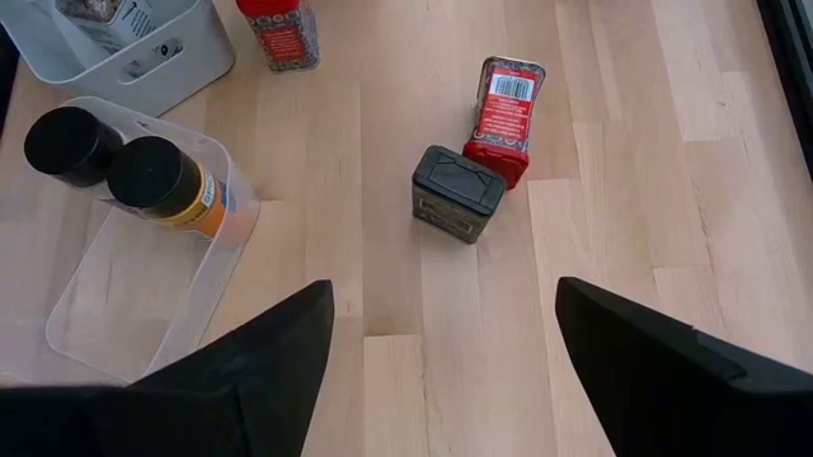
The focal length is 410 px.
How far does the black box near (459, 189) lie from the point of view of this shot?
That's 0.268 meters.
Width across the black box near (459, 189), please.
0.057 meters wide.
